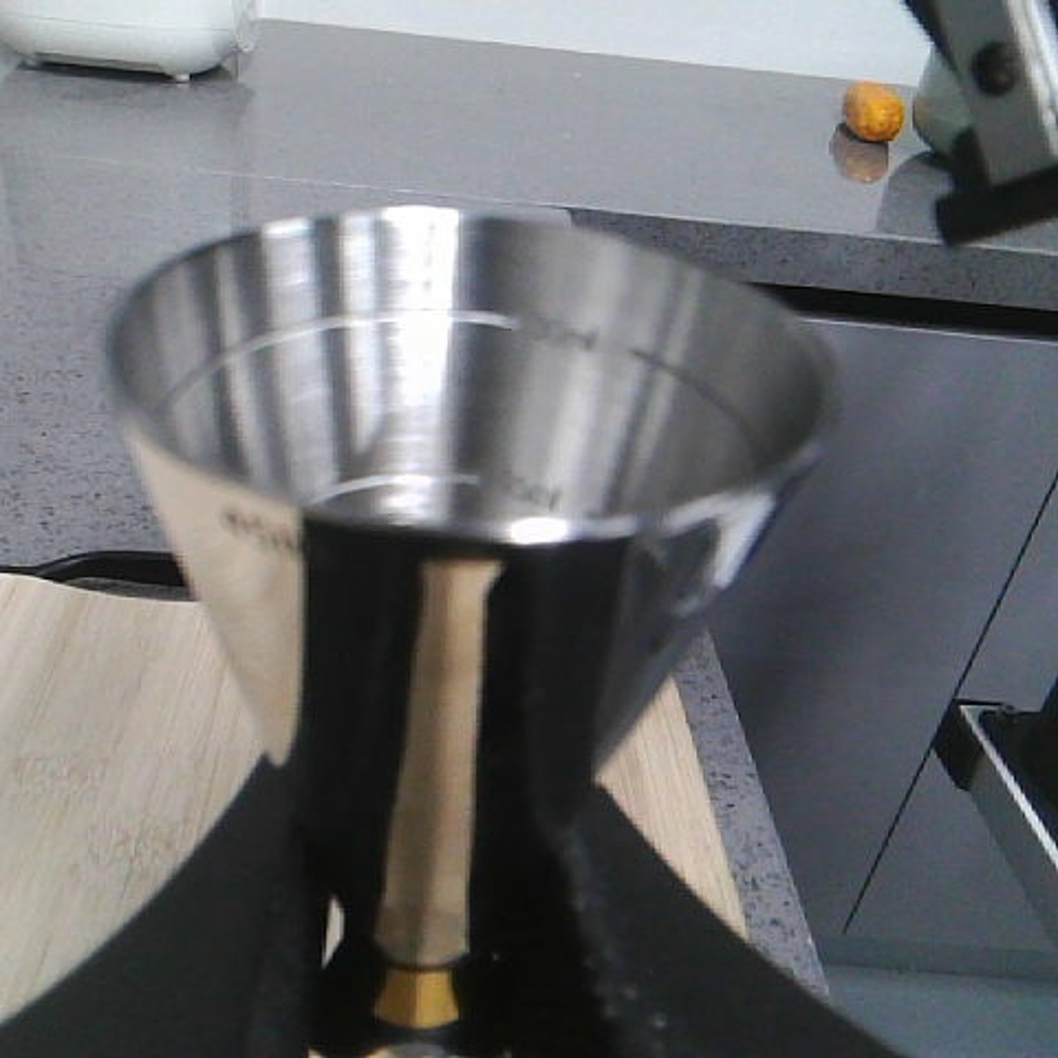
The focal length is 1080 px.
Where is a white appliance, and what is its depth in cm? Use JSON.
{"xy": [181, 38], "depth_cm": 87.6}
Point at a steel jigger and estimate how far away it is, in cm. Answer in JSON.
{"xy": [459, 457], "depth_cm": 10.3}
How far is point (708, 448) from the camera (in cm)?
8.8
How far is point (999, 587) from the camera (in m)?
0.909
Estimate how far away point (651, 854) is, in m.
0.084
